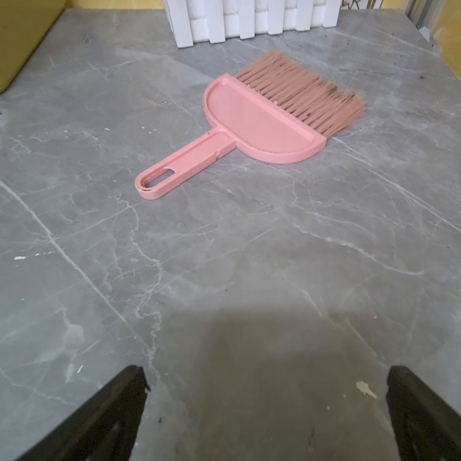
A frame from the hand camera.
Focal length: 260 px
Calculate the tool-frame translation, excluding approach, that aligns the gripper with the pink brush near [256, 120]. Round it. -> left by 1 cm, then up by 7 cm
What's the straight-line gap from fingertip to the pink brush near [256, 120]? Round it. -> 19 cm
